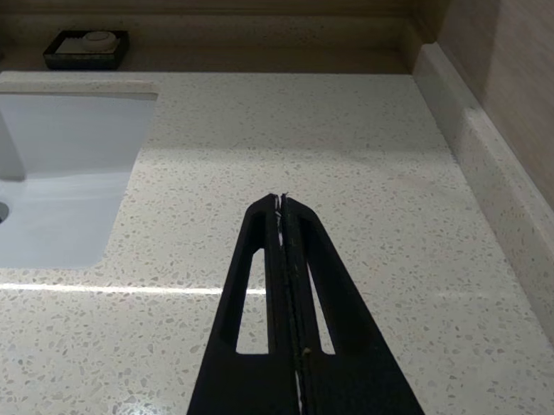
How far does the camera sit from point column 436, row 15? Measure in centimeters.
52.9 centimeters
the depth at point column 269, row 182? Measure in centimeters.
40.5 centimeters
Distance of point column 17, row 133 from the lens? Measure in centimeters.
57.0 centimeters
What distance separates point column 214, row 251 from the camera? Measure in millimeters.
341 millimeters
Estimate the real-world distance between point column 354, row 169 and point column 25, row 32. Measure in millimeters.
484 millimeters
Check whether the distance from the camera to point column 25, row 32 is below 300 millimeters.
No
